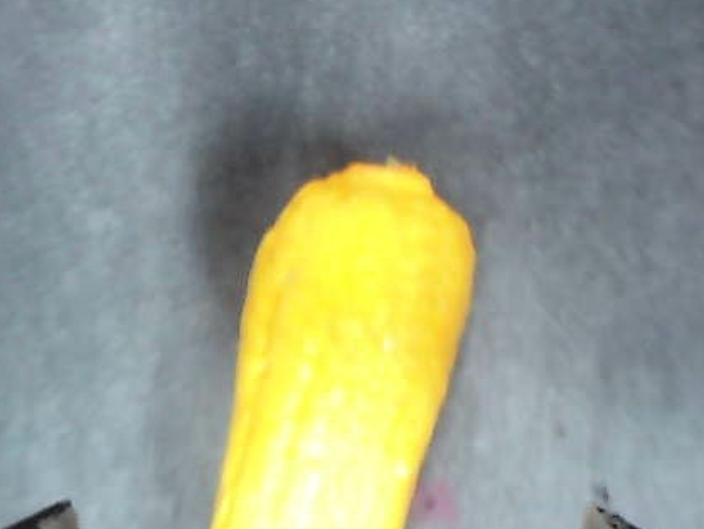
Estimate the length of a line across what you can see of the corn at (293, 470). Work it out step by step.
Real span ~ 3.7 cm
Edge pixels: (225, 457), (413, 493)
Span in the image = sqrt((413 - 225)**2 + (493 - 457)**2) = 191 px
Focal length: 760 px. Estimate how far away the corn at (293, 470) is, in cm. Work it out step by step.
Distance = focal length * real span / span in the image = 760 * 3.7 / 191 = 14.7 cm
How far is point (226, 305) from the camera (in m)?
0.173
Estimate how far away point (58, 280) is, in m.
0.179
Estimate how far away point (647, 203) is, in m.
0.154
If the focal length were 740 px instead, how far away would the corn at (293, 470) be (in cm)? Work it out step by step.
Distance = focal length * real span / span in the image = 740 * 3.7 / 191 = 14.3 cm
